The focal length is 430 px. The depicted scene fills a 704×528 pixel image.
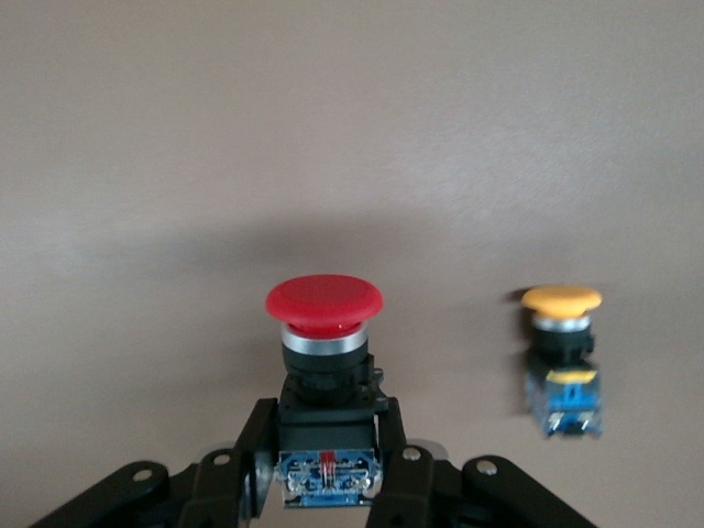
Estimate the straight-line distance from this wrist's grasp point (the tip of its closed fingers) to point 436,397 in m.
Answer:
0.120

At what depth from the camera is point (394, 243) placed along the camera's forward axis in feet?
0.833

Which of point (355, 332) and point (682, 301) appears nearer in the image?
point (355, 332)

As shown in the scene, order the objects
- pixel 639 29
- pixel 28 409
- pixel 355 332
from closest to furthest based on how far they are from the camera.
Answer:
pixel 355 332 → pixel 639 29 → pixel 28 409

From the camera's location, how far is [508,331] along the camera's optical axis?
0.837ft

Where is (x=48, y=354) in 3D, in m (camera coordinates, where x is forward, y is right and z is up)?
(0.285, -0.207, -0.060)

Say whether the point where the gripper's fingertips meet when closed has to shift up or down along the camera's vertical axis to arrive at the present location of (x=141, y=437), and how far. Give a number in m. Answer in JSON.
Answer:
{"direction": "down", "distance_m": 0.057}

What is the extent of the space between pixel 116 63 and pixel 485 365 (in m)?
0.289

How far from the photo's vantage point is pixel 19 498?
11.91 inches

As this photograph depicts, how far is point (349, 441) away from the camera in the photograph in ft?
0.468

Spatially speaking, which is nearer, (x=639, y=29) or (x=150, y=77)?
(x=639, y=29)

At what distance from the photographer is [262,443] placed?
13.1cm

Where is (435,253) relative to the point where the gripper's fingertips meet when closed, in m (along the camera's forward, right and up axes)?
(0.089, 0.058, 0.067)

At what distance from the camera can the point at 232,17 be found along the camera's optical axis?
244 mm

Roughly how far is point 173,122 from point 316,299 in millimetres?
178

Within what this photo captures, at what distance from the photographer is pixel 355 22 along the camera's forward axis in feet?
0.783

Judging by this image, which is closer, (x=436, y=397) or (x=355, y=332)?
(x=355, y=332)

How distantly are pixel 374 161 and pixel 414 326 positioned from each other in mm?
101

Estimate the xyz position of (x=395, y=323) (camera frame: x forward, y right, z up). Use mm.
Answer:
(260, 25, -36)

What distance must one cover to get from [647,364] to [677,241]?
0.074 meters

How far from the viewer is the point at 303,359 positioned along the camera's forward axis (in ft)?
0.461

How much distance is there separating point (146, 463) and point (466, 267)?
193 millimetres

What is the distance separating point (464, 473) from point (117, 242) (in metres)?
0.251

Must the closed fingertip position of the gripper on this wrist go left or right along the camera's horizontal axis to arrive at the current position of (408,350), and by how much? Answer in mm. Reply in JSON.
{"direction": "right", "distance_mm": 44}

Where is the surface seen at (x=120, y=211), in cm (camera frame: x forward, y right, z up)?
(26.7, -14.8, 3.4)

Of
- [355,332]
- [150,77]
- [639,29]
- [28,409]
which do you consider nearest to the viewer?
[355,332]

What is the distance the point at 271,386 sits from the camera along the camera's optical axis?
0.274 metres
